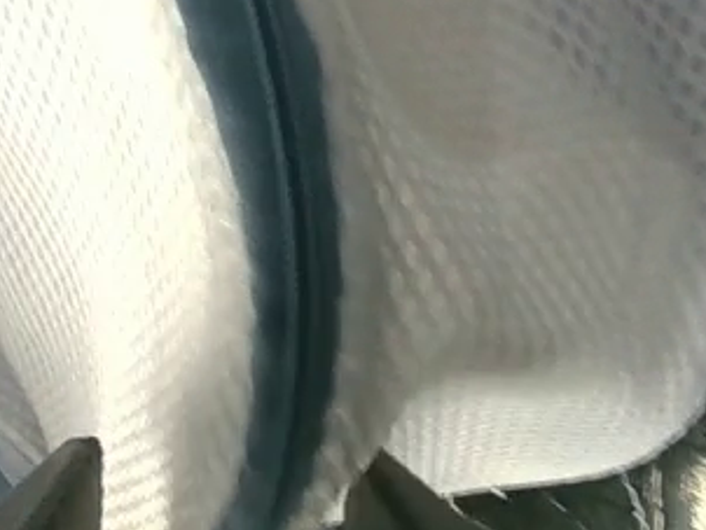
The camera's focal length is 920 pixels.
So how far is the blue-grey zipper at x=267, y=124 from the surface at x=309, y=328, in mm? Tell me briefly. Approximately 24mm.
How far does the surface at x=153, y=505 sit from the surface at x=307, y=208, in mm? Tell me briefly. Straight line: 61mm.
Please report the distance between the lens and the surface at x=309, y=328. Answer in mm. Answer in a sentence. The surface at x=309, y=328 sits about 111mm away.
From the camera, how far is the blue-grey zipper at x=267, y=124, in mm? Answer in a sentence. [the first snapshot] I'd say 108mm.
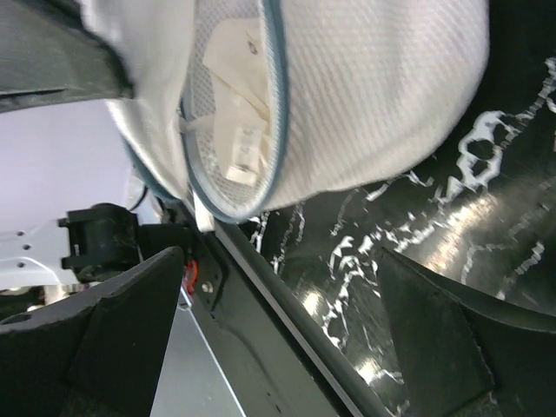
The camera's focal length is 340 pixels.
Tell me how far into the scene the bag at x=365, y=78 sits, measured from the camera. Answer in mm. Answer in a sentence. I'd say 147mm.
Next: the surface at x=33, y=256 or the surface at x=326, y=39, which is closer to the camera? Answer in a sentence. The surface at x=326, y=39 is closer.
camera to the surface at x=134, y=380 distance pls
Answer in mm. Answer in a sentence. I'd say 102mm.
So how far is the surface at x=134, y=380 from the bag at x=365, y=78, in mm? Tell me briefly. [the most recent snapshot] Around 143mm.
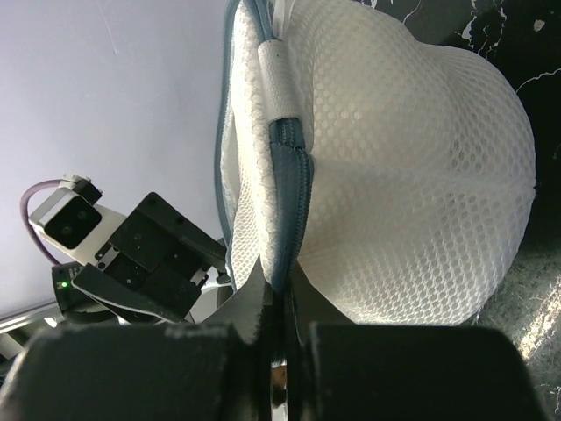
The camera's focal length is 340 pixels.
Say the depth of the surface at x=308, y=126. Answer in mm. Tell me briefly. 103mm or so.
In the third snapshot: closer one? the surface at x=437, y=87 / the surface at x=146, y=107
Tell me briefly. The surface at x=437, y=87, it seems.
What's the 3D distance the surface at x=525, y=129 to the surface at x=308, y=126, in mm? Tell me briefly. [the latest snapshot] 96mm
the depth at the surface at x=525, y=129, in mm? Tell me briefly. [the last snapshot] 136mm.
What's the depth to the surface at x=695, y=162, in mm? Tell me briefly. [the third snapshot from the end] 152mm or so.
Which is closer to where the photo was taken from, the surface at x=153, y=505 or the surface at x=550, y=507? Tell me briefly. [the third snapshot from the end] The surface at x=153, y=505, it seems.
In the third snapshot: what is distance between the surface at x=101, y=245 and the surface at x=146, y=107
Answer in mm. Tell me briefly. About 440mm, straight-line.
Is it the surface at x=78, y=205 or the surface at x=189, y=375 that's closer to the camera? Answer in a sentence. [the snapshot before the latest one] The surface at x=189, y=375 sits closer.
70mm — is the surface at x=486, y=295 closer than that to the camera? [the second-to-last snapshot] no
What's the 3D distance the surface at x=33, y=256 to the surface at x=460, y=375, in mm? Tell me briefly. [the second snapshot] Straight line: 432mm.
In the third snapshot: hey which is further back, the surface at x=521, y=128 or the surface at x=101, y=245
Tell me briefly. The surface at x=101, y=245, I'd say.
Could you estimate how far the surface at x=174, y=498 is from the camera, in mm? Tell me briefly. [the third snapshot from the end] Somewhere near 136mm.
